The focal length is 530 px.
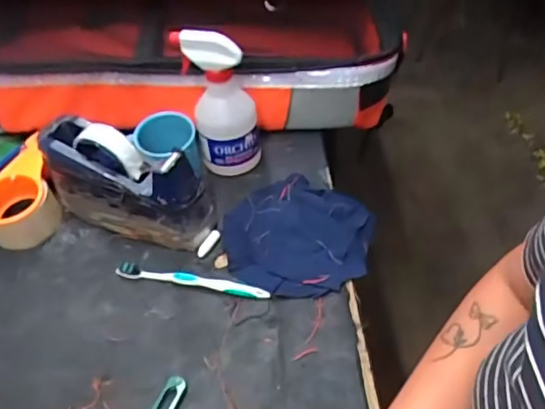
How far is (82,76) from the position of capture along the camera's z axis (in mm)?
698

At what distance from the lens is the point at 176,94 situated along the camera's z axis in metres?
0.752

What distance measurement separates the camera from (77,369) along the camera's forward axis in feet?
1.730

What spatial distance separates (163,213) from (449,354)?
34.0cm

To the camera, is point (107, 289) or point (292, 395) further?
point (107, 289)

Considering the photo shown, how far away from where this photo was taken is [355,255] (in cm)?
60.3

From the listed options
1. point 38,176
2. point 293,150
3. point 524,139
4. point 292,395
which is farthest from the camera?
point 524,139

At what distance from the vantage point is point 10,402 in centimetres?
51.9

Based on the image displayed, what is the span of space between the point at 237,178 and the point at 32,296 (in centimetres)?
28.8

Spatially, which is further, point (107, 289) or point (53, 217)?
point (53, 217)

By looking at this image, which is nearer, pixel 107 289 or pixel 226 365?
pixel 226 365

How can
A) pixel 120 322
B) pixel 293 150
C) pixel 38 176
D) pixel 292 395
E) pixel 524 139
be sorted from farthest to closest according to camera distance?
pixel 524 139, pixel 293 150, pixel 38 176, pixel 120 322, pixel 292 395

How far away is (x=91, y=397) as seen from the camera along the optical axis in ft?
1.677

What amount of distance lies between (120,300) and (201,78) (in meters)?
0.303

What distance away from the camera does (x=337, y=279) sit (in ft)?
1.901

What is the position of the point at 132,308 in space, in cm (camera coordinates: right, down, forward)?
(-15.3, 11.3, 57.6)

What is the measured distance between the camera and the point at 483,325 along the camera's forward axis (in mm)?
383

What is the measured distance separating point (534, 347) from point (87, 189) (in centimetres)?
51.1

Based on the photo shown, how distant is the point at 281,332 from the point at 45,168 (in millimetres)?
342

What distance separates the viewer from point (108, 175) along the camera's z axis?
1.965 ft

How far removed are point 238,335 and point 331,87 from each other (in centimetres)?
35.5

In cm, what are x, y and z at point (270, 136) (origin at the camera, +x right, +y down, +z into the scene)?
(-0.3, -9.6, 74.6)

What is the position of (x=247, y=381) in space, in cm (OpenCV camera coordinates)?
(-2.4, 17.2, 51.2)
